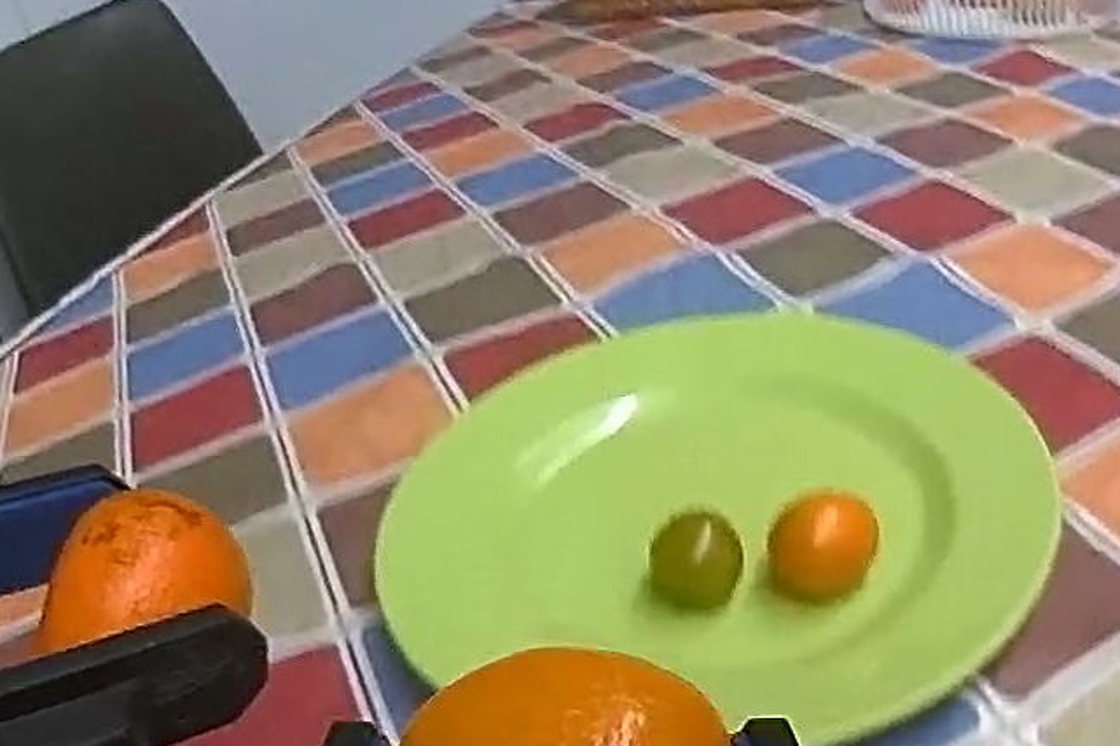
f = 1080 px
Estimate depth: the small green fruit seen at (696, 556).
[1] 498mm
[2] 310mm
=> 2
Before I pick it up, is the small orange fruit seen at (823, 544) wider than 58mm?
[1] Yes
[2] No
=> 2
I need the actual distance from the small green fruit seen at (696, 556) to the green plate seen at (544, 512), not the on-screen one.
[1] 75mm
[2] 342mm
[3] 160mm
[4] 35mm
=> 1
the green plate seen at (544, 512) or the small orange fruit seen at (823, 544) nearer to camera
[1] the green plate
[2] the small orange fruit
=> 2
